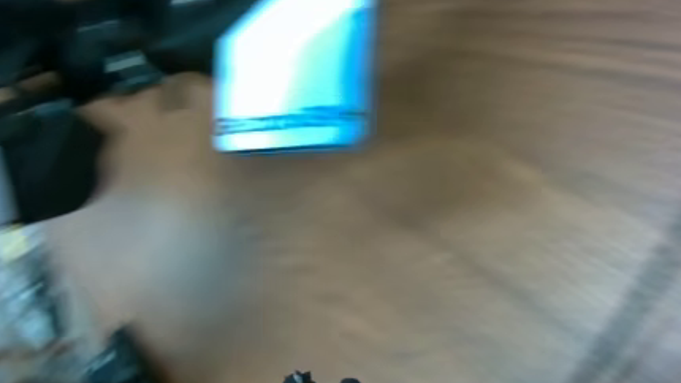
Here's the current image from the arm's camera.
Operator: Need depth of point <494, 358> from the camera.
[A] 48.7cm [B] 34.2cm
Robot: [B] 34.2cm
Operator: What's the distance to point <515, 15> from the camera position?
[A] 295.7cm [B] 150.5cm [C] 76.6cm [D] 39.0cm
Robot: [D] 39.0cm
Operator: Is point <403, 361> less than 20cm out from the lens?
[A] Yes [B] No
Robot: [B] No
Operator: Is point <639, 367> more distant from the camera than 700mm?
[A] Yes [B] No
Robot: [B] No
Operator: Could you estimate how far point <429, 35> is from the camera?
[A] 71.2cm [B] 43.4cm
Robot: [B] 43.4cm
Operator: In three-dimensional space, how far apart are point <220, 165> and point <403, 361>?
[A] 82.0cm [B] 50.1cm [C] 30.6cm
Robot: [C] 30.6cm
